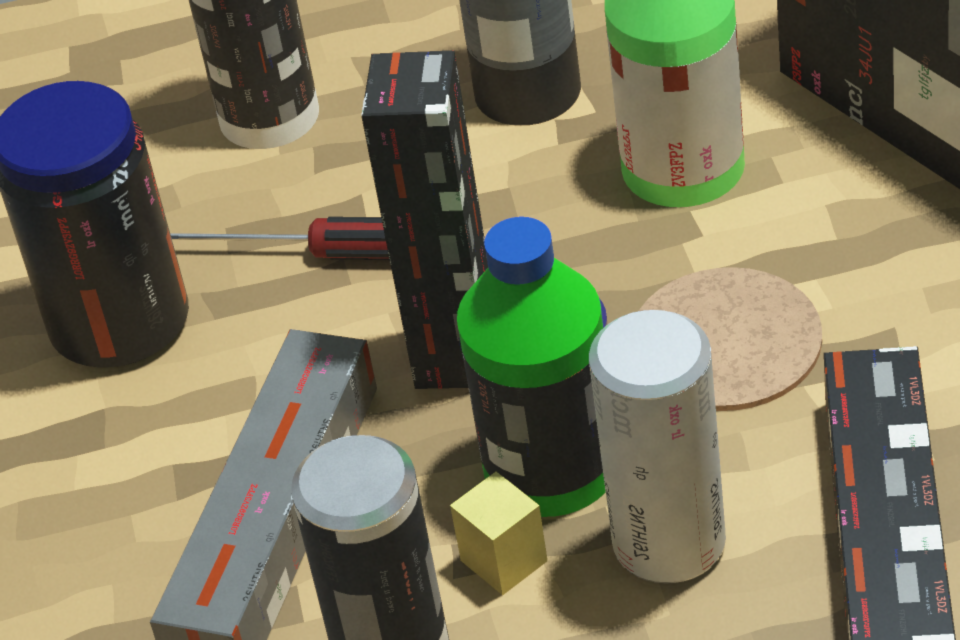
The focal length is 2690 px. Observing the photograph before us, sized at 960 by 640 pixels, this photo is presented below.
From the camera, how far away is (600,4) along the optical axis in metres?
1.544

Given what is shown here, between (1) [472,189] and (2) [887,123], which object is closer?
(1) [472,189]

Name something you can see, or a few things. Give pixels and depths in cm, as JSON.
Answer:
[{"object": "block", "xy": [499, 533], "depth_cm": 122.3}, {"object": "box", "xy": [425, 203], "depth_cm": 125.4}]

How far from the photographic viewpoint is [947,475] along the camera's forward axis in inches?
49.94

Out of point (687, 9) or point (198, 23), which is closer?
point (687, 9)

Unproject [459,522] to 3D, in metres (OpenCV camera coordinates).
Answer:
(-0.009, 0.094, 1.241)

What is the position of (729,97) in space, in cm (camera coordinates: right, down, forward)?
(12.8, -11.4, 138.1)

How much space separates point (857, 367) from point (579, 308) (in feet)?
0.492

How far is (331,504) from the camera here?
3.681 feet

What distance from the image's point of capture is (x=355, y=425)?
4.350ft

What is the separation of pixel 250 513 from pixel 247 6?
30.6cm

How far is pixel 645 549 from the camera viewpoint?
122.3cm

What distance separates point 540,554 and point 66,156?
0.975 feet

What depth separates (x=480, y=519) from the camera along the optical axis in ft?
4.036

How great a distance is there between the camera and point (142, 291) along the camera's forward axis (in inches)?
53.14

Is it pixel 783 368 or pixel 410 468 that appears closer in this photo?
pixel 410 468

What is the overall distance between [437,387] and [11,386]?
22.3 centimetres

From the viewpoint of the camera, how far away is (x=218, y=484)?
1.268m
